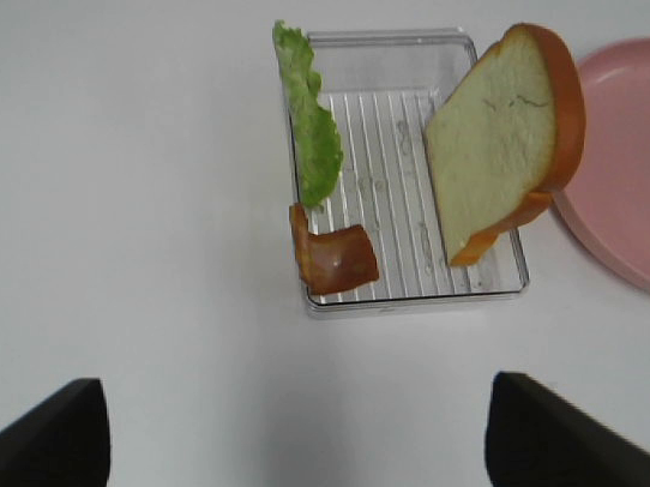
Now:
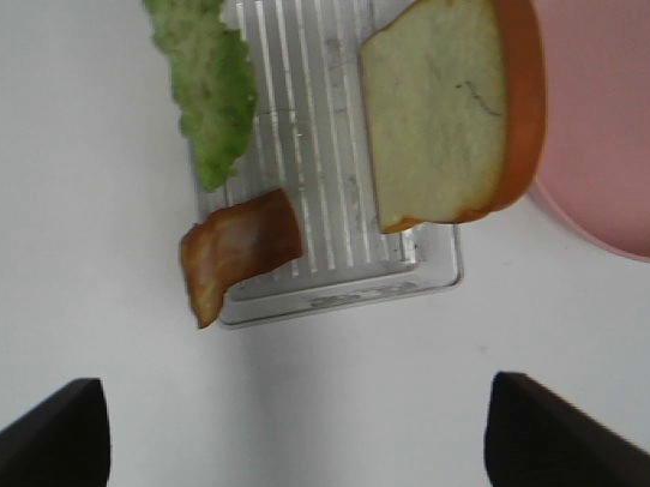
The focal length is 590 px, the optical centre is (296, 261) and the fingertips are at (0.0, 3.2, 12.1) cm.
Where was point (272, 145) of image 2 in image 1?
[354, 193]
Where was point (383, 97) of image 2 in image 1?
[446, 152]
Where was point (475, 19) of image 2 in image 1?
[519, 52]
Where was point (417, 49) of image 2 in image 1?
[475, 99]
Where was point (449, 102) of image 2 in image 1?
[505, 119]
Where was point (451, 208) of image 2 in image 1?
[514, 199]
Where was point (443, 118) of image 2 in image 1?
[500, 134]
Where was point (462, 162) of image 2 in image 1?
[520, 156]
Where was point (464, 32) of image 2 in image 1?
[512, 65]
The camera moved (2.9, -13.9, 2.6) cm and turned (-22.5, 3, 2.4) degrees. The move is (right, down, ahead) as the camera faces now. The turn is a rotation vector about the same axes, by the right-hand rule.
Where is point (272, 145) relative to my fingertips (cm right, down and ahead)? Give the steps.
In image 1: (354, 193)
Lens distortion: small
Corrected for the turn = (354, 193) rotated by (22.5, -3, -2.4) degrees = (320, -68)
Disparity in y = -68 - 145 = -213 px
Pixels from centre = -68 - 261 = -329 px
Depth = (focal length · move down - pixels from centre · move ahead) / disparity = (590 · (-13.9) - (-329) · 2.6) / (-213) = (-8201 - (-855.4)) / (-213) = -7345.6 / (-213) = 34.5 cm
Right of the camera = (x - centre x) · depth / focal length = (272 - 296) · 34.5 / 590 = -1.4 cm
Down from the camera = (y - centre y) · depth / focal length = (145 - 261) · 34.5 / 590 = -6.8 cm
Offset = (right, down, depth) - fingertips = (-1.4, -6.8, 34.5) - (0.0, 3.2, 12.1) = (-1.4, -10.0, 22.4) cm
If I closed now, would that point be between the fingertips? no
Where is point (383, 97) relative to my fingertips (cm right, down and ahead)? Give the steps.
In image 1: (446, 152)
Lens distortion: small
Corrected for the turn = (446, 152) rotated by (22.5, -3, -2.4) degrees = (425, -125)
Disparity in y = -125 - 97 = -222 px
Pixels from centre = -125 - 261 = -386 px
Depth = (focal length · move down - pixels from centre · move ahead) / disparity = (590 · (-13.9) - (-386) · 2.6) / (-222) = (-8201 - (-1003.6)) / (-222) = -7197.4 / (-222) = 32.4 cm
Right of the camera = (x - centre x) · depth / focal length = (383 - 296) · 32.4 / 590 = 4.8 cm
Down from the camera = (y - centre y) · depth / focal length = (97 - 261) · 32.4 / 590 = -9.0 cm
Offset = (right, down, depth) - fingertips = (4.8, -9.0, 32.4) - (0.0, 3.2, 12.1) = (4.8, -12.2, 20.3) cm
If I closed now, would that point be between the fingertips? no
